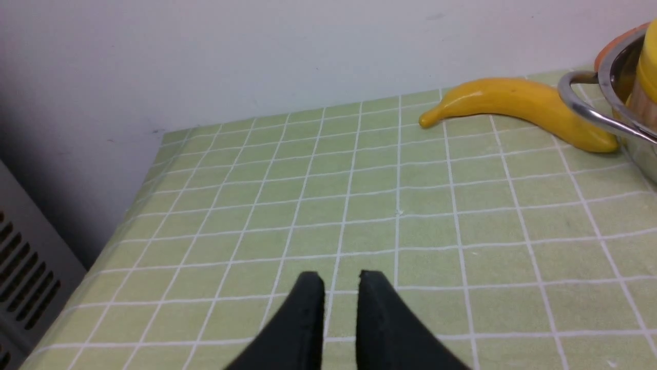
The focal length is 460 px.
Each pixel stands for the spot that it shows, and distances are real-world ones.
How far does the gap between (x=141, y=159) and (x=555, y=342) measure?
1.745ft

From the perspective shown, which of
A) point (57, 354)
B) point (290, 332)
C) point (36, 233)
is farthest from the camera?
point (36, 233)

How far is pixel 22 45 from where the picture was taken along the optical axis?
521 millimetres

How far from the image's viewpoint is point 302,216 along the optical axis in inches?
15.72

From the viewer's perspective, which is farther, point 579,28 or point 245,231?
point 579,28

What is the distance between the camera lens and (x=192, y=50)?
1.694 feet

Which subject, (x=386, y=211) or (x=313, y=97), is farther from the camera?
(x=313, y=97)

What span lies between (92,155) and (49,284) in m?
0.185

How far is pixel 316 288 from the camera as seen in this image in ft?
0.336

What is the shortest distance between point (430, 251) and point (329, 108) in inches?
10.35

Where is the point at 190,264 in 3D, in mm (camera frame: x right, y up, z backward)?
(-115, -60, -380)

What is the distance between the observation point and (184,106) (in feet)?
1.845

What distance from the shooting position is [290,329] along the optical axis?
8.5cm

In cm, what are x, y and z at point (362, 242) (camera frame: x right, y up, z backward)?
(2.4, -4.0, -35.5)

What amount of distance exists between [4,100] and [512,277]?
0.603 metres

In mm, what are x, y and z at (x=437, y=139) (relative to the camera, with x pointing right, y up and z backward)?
(103, 50, -449)

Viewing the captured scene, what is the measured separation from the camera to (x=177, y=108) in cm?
56.4

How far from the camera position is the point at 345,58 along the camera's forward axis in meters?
0.517

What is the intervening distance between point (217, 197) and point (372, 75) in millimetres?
224

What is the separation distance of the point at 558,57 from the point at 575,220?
26.0cm

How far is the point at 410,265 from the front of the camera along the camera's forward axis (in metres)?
0.328

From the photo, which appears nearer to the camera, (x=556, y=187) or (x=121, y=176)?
(x=556, y=187)

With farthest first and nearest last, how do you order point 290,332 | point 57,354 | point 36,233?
point 36,233 → point 57,354 → point 290,332
